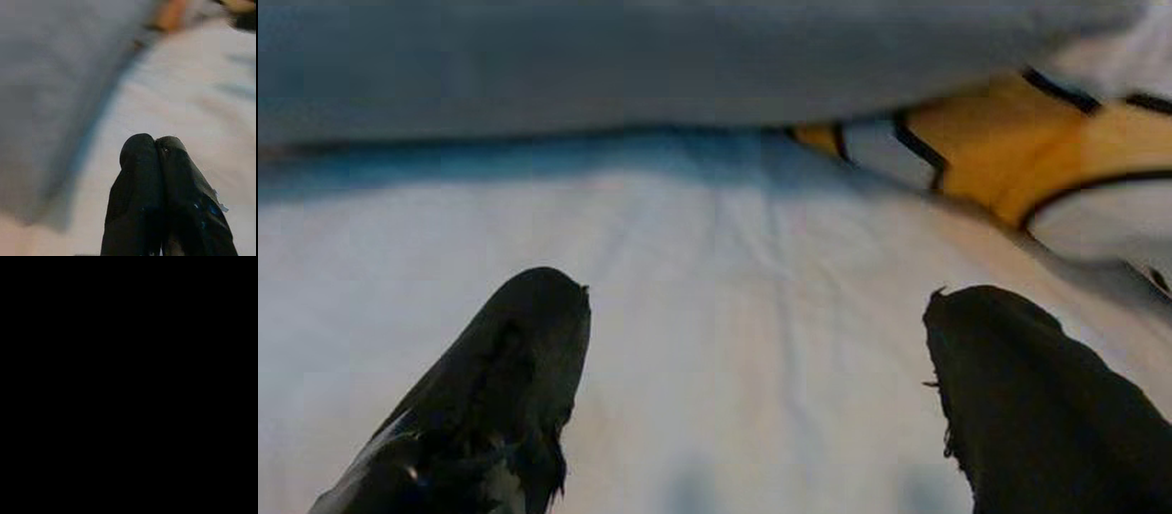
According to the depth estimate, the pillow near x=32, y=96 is 19 centimetres from the camera.
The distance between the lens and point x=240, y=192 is 22 centimetres.
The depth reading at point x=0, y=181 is 17 centimetres.
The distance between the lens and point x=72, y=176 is 25 centimetres.
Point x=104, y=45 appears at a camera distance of 25 centimetres.
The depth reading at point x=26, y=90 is 19 centimetres.
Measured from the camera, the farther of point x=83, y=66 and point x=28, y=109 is point x=83, y=66.
